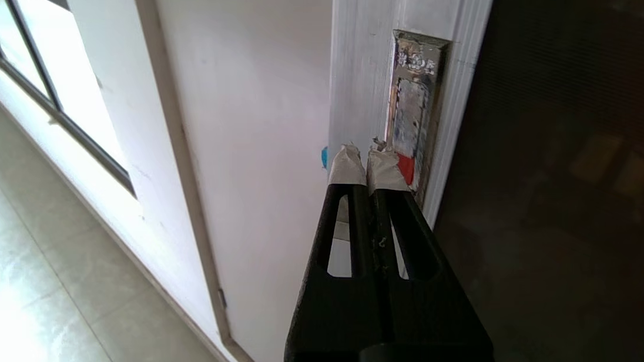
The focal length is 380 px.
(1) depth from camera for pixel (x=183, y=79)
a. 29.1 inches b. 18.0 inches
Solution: a
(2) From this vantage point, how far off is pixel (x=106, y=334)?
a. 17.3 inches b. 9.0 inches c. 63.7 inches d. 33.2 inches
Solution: c
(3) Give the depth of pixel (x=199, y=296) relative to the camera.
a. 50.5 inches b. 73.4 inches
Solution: a
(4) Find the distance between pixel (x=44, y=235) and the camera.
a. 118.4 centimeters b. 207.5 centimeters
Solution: b
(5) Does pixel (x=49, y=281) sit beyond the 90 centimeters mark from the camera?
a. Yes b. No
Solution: a
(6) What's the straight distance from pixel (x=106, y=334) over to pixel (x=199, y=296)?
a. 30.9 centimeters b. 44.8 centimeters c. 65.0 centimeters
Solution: c
